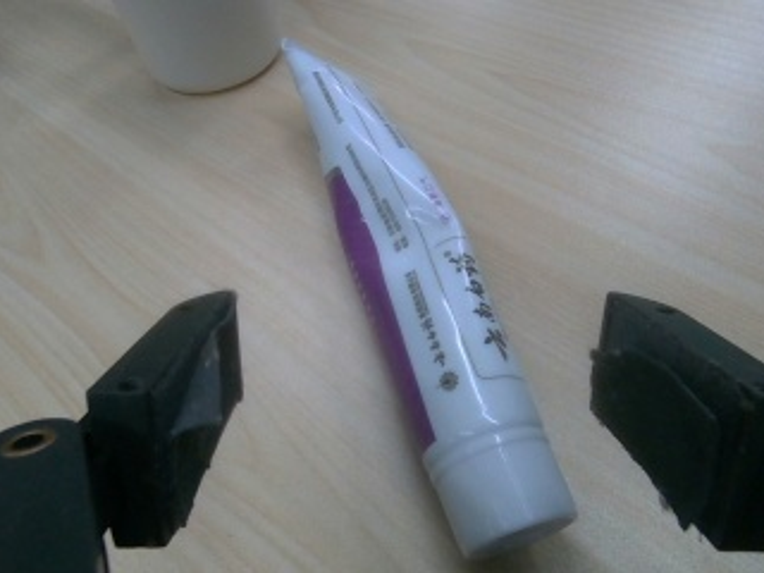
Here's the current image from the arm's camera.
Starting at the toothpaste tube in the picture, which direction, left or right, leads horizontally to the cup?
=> left
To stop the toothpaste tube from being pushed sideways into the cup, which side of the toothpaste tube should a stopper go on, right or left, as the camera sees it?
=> left
